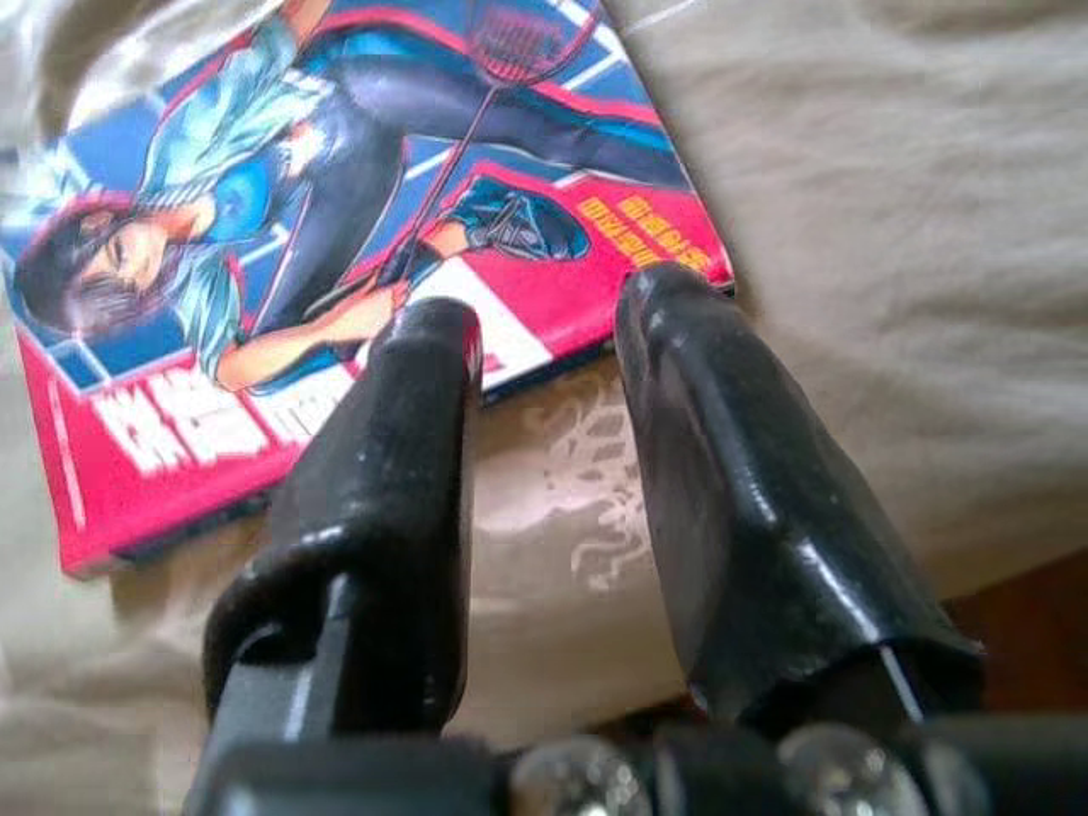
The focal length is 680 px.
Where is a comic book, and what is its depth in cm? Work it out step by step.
Position in the image: (209, 250)
Edges: (24, 366), (642, 86)
Apparent size = sqrt((642 - 24)^2 + (366 - 86)^2) = 678 px
True size ≈ 21.1 cm
Depth = focal length * true size / apparent size = 680 * 21.1 / 678 = 21.2 cm
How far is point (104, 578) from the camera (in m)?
0.203
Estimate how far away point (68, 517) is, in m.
0.201
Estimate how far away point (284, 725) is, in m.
0.062
